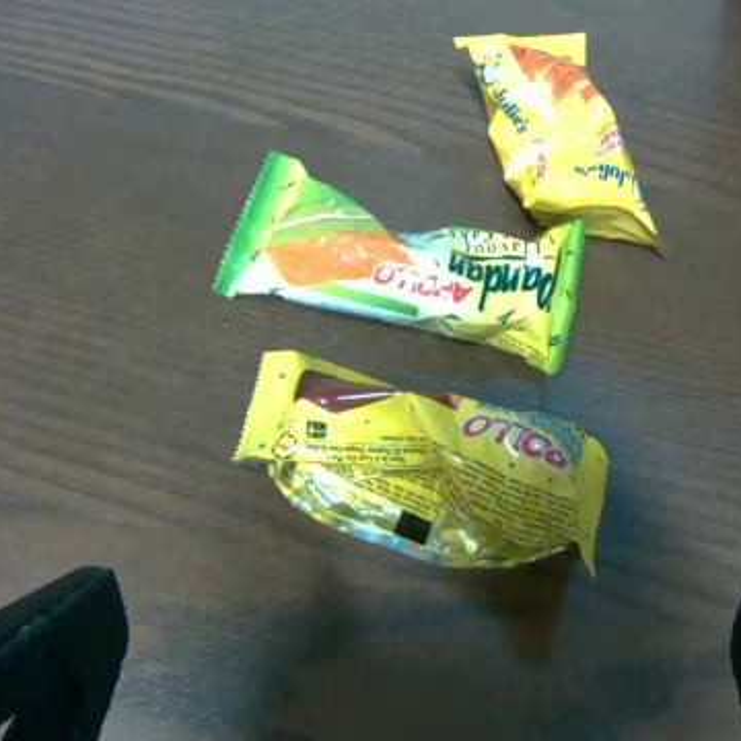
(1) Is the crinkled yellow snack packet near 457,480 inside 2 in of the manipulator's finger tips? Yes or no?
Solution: No
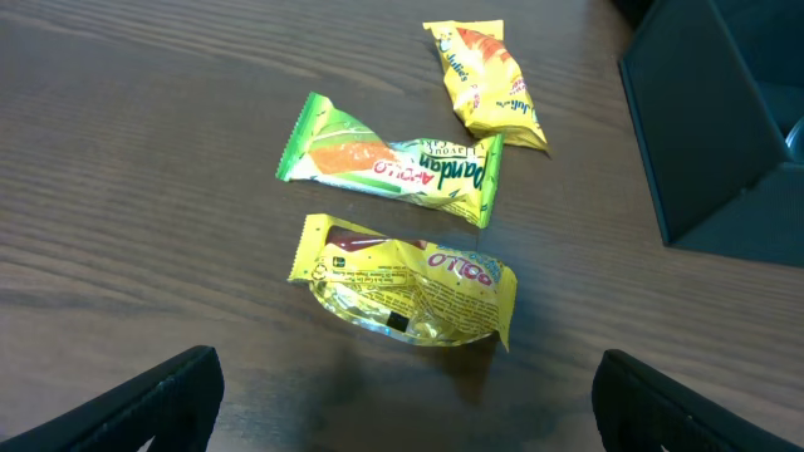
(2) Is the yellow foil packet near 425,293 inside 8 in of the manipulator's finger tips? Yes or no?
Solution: Yes
